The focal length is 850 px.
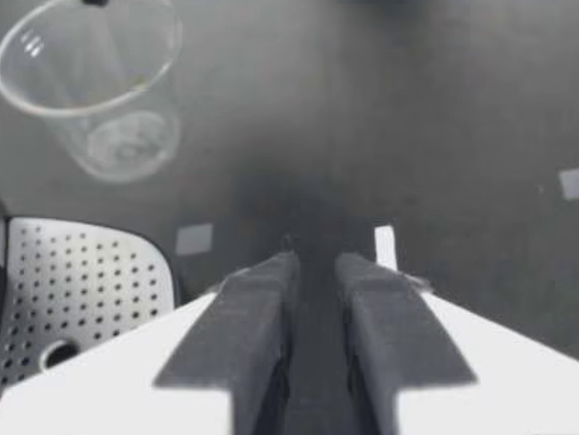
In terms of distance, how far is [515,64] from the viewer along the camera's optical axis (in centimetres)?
50.3

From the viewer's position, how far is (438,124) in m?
0.489

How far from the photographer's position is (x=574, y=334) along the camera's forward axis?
393 mm

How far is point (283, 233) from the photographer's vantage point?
46.6cm

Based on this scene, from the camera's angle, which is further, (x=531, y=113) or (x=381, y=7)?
(x=381, y=7)

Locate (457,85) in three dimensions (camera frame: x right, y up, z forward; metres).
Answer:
(0.100, 0.079, 0.504)

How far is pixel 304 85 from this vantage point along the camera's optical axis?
53.2 centimetres

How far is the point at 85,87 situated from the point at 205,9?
0.121 metres

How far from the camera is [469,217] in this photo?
1.462 ft

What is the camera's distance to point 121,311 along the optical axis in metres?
0.422

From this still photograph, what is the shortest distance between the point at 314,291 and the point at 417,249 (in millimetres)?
59

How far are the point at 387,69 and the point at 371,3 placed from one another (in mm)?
65

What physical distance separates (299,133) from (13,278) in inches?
7.12

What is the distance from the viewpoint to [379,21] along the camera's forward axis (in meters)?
0.552

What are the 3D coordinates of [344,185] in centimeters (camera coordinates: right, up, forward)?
(3.1, 1.8, 47.7)

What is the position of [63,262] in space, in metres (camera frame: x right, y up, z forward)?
(-0.119, -0.024, 0.450)

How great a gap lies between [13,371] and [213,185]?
154 mm

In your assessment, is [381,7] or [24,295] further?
[381,7]

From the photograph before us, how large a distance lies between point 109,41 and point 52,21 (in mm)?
35

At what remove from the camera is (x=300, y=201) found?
477 millimetres
